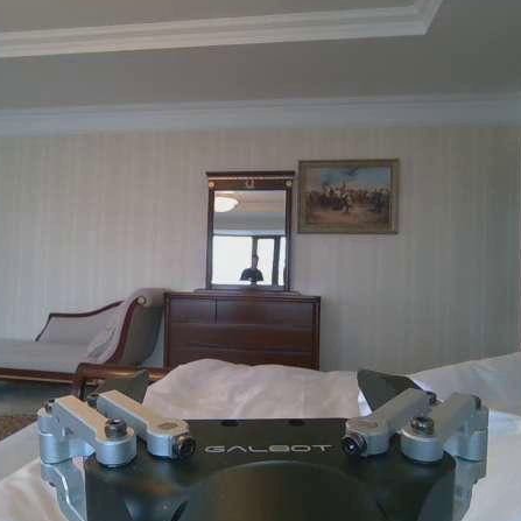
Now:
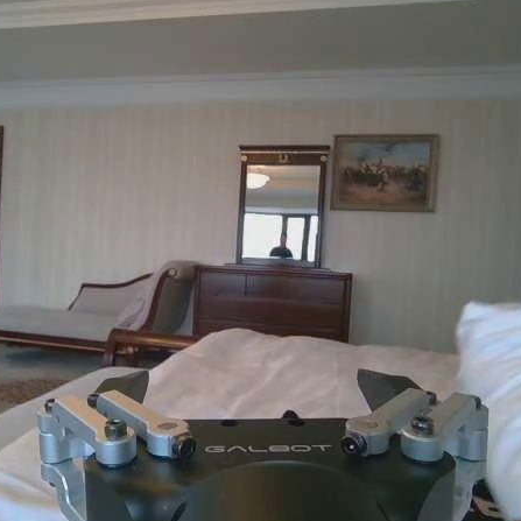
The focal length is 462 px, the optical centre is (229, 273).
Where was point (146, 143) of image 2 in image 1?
[113, 171]
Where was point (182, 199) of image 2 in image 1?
[150, 226]
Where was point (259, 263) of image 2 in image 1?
[229, 289]
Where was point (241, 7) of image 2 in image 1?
[204, 40]
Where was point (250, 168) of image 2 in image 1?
[217, 193]
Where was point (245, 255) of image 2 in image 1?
[215, 280]
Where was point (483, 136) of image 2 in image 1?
[439, 161]
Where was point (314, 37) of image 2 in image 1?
[275, 68]
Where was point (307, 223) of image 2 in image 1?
[276, 244]
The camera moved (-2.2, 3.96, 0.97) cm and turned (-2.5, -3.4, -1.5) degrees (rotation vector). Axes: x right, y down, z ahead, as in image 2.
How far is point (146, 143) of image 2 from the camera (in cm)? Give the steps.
Same point in image 1: (113, 171)
Lens distortion: small
Corrected for the turn = (113, 171) rotated by (2.5, 3.4, 1.5) degrees = (144, 148)
Disparity in y = 148 - 143 = 5 px, too small to triangulate
Estimated depth ≈ 398.1 cm
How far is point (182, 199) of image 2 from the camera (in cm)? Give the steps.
Same point in image 1: (150, 226)
Lens distortion: small
Corrected for the turn = (150, 226) rotated by (2.5, 3.4, 1.5) degrees = (179, 204)
Disparity in y = 204 - 199 = 5 px, too small to triangulate
Estimated depth ≈ 391.8 cm
